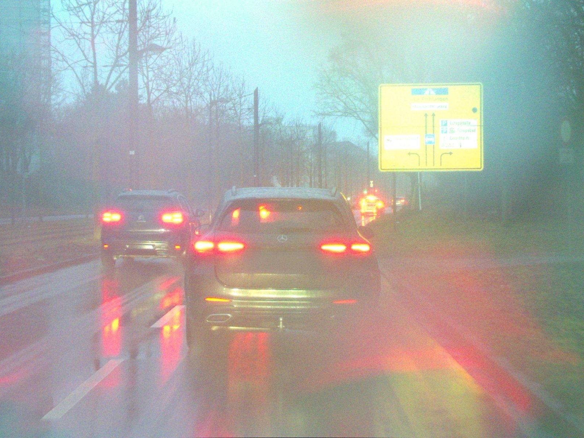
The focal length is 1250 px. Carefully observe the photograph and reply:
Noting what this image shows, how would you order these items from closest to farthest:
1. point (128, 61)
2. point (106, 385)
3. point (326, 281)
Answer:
1. point (106, 385)
2. point (326, 281)
3. point (128, 61)

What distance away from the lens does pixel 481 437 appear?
41675 millimetres

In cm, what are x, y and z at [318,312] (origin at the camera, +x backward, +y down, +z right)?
(-1099, 82, 23)

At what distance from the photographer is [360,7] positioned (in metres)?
41.9

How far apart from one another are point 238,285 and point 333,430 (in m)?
1.51

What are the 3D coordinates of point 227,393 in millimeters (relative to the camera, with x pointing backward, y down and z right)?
(-10973, 1523, -565)

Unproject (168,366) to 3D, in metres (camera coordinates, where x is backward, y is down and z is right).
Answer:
(-10.91, 1.28, -1.08)

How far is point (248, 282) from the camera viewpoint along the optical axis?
1101cm

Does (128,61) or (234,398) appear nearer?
(234,398)

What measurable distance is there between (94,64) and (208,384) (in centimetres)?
2518

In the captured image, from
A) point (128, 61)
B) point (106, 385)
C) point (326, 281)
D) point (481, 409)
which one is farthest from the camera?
point (481, 409)

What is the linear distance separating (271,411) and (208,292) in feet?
3.85

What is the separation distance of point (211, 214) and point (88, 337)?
1514 millimetres

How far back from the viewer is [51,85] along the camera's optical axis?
6645cm

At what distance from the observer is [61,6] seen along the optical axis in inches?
1378

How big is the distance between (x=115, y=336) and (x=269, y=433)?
1.58 m

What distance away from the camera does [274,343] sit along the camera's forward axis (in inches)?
431

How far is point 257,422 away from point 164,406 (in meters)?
0.82

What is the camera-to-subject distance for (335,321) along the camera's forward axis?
10979 mm

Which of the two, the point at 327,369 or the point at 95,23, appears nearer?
the point at 327,369

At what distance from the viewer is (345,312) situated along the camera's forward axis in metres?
10.8

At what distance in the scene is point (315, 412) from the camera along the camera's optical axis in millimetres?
10931

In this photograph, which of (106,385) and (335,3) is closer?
(106,385)
